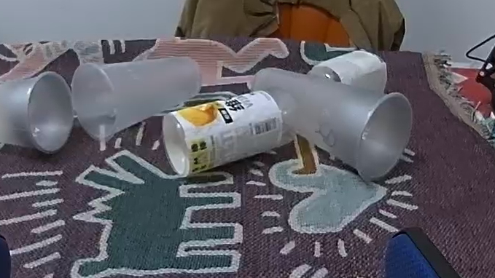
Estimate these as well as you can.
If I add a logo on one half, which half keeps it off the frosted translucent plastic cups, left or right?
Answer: right
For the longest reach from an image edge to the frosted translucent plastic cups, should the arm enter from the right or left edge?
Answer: right
